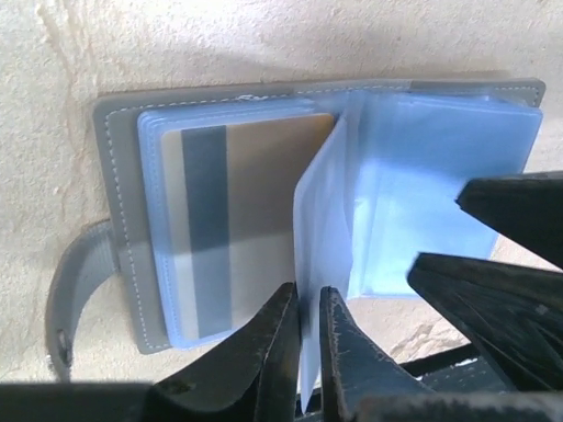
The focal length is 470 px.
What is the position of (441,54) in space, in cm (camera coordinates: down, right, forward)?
(-5.6, 5.8, 16.4)

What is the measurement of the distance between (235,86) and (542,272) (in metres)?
0.101

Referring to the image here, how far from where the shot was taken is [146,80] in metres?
0.136

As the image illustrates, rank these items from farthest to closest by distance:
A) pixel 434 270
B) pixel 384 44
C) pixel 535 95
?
pixel 535 95 → pixel 384 44 → pixel 434 270

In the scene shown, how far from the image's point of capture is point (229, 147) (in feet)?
0.475

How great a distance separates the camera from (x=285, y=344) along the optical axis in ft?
0.349

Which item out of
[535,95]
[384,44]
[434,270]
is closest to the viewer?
[434,270]

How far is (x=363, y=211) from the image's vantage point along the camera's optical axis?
7.12 inches

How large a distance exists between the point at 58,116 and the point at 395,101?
0.101 meters

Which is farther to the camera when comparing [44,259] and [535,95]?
[535,95]

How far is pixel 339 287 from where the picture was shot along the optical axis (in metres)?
0.183

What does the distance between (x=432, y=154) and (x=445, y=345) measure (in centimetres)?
16.5

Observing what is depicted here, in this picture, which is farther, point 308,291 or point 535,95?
point 535,95

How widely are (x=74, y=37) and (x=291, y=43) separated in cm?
5.8

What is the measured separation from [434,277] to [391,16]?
0.084m

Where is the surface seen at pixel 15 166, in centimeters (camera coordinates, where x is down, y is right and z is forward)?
(-1.2, -7.2, 13.7)

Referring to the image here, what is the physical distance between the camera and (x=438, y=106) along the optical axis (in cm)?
15.5

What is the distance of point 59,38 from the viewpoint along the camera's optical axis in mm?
123

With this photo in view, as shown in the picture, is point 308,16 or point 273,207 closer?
point 308,16

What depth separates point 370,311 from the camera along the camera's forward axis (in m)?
0.235

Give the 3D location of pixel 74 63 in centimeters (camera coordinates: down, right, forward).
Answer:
(-3.8, -5.3, 12.7)

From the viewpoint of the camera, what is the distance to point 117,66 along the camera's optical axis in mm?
131

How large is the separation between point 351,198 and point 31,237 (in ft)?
0.348
